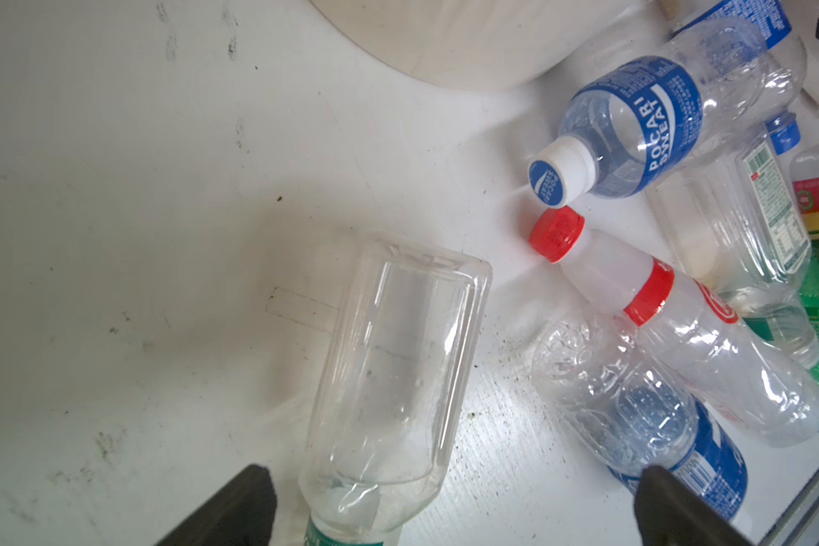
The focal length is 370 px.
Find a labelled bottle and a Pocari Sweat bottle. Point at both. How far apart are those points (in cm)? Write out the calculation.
Labelled bottle: pixel (741, 374), depth ≈ 21.2 cm
Pocari Sweat bottle: pixel (637, 119), depth ≈ 18.2 cm
Offset in the image plane ≈ 14.4 cm
Depth offset = 21.2 - 18.2 = 3.0 cm
Total distance = √(offset in the image plane² + depth offset²) = √(14.4² + 3.0²) = 14.7 cm
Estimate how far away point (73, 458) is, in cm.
14.8
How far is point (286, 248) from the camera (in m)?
0.179
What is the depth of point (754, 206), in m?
0.219
